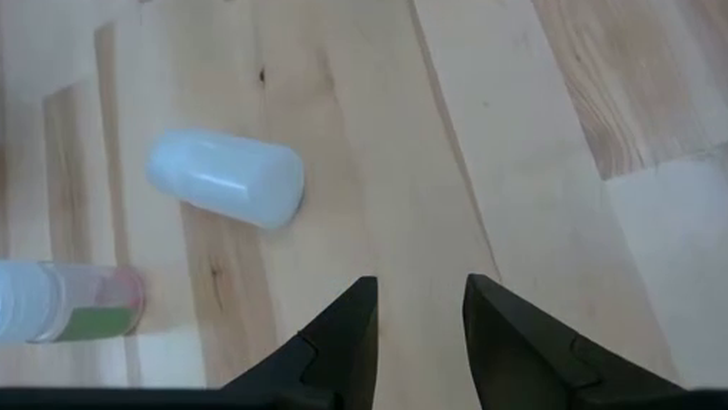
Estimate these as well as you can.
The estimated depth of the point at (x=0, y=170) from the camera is 28 centimetres.
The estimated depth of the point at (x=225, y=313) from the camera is 20 centimetres.
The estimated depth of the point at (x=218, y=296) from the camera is 21 centimetres.
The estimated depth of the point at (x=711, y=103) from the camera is 15 centimetres.
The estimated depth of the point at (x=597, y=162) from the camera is 16 centimetres.
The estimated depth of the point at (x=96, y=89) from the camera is 26 centimetres.
